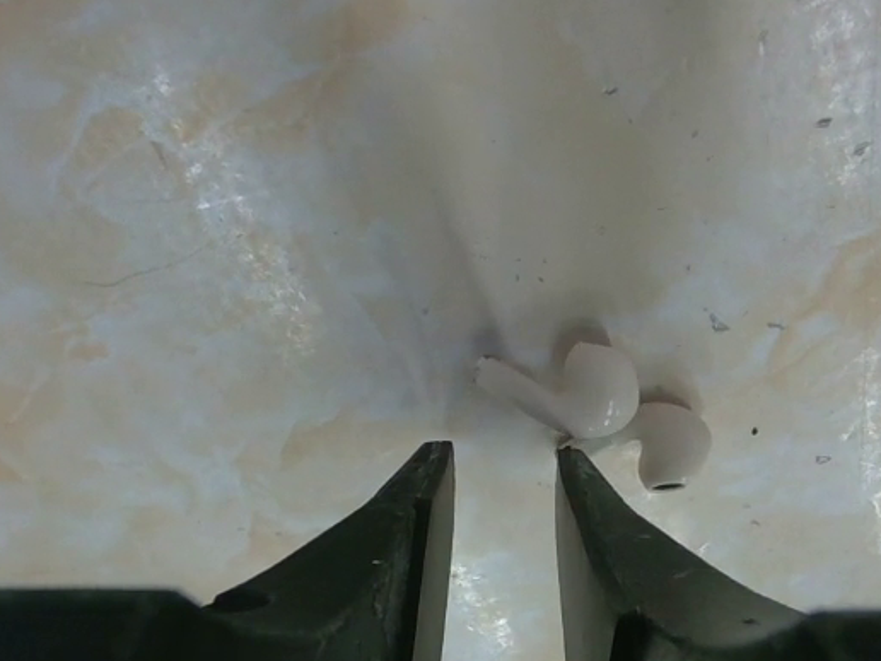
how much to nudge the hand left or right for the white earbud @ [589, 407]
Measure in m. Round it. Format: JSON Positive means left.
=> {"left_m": -0.02}
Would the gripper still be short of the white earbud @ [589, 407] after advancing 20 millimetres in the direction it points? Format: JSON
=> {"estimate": false}
